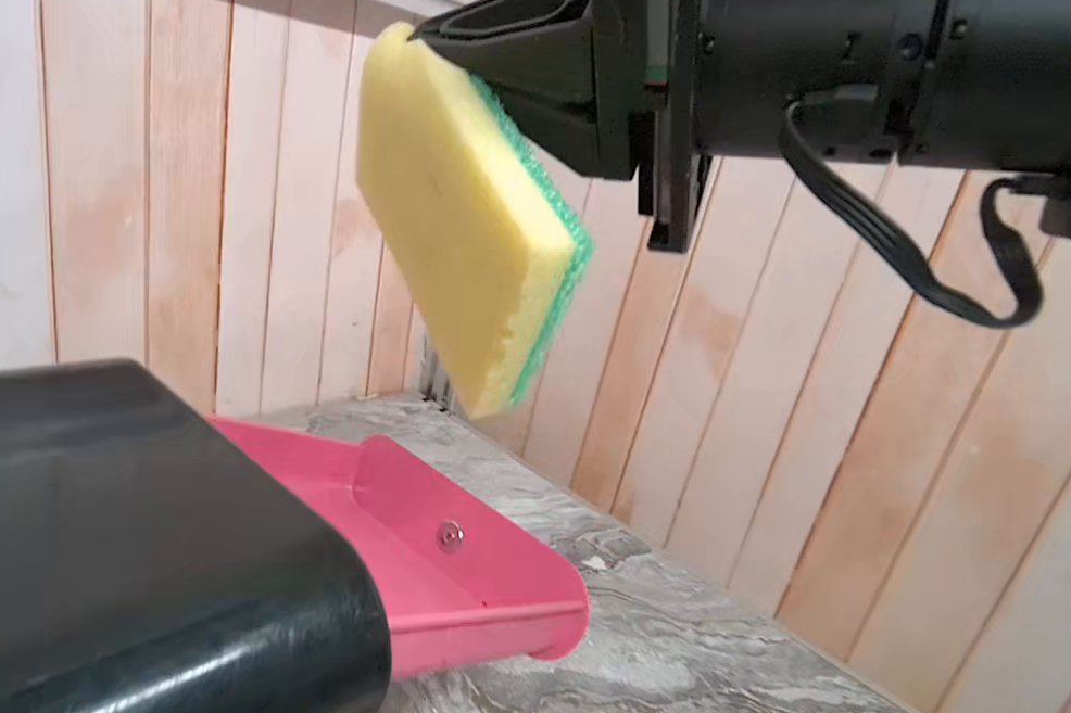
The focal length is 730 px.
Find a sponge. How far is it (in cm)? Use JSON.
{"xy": [486, 238], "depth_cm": 22.2}
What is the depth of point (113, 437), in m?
0.244
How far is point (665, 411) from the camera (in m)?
0.706
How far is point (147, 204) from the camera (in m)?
0.587
